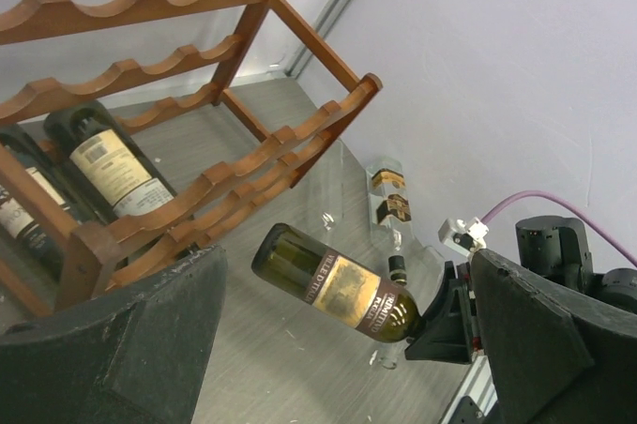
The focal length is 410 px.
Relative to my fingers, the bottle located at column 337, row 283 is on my left.
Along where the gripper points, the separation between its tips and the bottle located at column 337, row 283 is 0.14 m.
